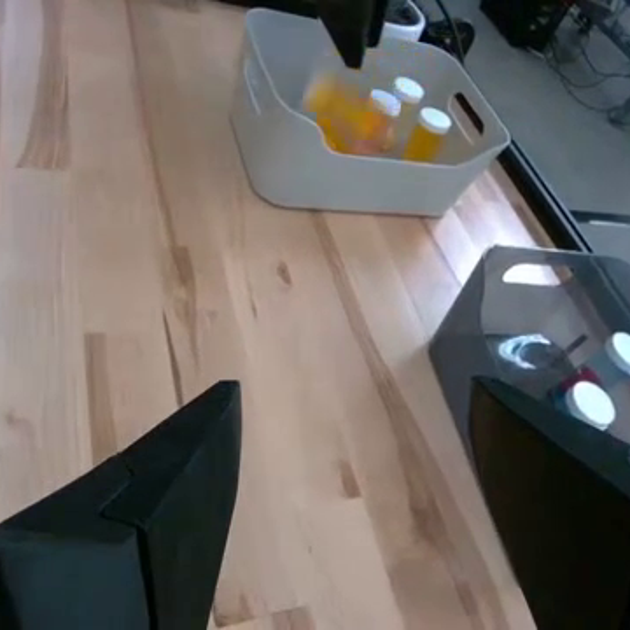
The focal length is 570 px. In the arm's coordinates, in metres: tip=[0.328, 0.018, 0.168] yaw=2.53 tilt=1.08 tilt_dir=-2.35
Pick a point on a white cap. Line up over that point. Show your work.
White cap: at (590, 405)
Where the gripper would land: (210, 615)
Error right in the image: about 0.180 m
Error up in the image: about 0.100 m
Image right, in the arm's axes = (cos(yaw), sin(yaw)) = (cos(2.53), sin(2.53)) = (-0.819, 0.574)
Image up, in the arm's axes = (-sin(yaw), cos(yaw)) = (-0.574, -0.819)
Move = error right * image right + error up * image up = 0.180 * (-0.819, 0.574) + 0.100 * (-0.574, -0.819) = (-0.205, 0.021) m
Target = tip + move = (0.328, 0.018) + (-0.205, 0.021) = (0.123, 0.039) m
Distance to move = sqrt((-0.205)^2 + 0.021^2) = 0.206 m
Lined up to begin with (within 0.02 m)? 0.206 >= 0.02, so no
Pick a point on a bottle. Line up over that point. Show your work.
Bottle: at (427, 137)
Where the gripper would land: (210, 615)
Error right in the image: about 0.125 m
Error up in the image: about 0.341 m
Image right, in the arm's axes = (cos(yaw), sin(yaw)) = (cos(2.53), sin(2.53)) = (-0.819, 0.574)
Image up, in the arm's axes = (-sin(yaw), cos(yaw)) = (-0.574, -0.819)
Move = error right * image right + error up * image up = 0.125 * (-0.819, 0.574) + 0.341 * (-0.574, -0.819) = (-0.298, -0.208) m
Target = tip + move = (0.328, 0.018) + (-0.298, -0.208) = (0.030, -0.190) m
Distance to move = sqrt((-0.298)^2 + (-0.208)^2) = 0.363 m
Lined up to begin with (within 0.02 m)? 0.363 >= 0.02, so no
